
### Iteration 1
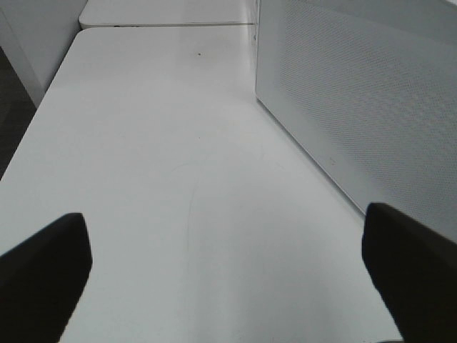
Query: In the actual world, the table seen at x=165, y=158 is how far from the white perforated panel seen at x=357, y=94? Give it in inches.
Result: 10.1 inches
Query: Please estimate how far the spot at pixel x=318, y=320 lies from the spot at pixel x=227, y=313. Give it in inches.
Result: 3.5 inches
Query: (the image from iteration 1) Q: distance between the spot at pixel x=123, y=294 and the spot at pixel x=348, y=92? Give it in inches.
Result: 12.0 inches
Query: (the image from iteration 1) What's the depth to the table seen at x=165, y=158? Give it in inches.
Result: 18.9 inches

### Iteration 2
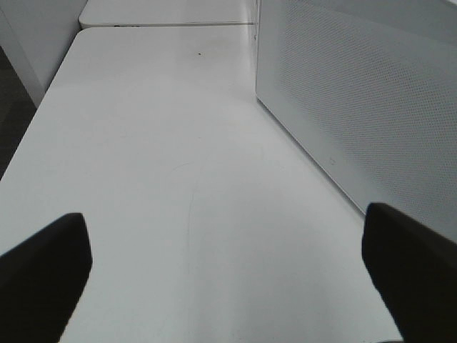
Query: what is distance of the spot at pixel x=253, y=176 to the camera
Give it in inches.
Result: 17.9 inches
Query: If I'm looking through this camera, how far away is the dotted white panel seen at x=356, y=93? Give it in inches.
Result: 13.7 inches
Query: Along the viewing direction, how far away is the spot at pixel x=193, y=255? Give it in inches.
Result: 15.1 inches

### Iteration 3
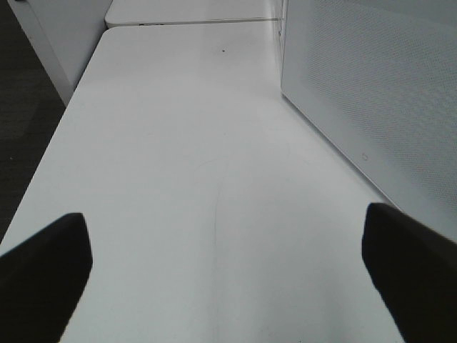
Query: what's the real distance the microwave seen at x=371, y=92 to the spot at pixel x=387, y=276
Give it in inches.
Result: 11.3 inches
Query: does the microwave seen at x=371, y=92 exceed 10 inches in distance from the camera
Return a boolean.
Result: true
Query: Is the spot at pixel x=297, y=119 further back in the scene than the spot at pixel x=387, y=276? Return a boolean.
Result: true
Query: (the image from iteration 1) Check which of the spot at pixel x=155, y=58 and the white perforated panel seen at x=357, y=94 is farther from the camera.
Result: the spot at pixel x=155, y=58
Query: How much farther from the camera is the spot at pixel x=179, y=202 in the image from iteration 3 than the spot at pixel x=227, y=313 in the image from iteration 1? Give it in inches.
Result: 3.4 inches
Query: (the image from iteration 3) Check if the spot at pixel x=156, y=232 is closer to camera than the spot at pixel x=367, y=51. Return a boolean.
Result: false
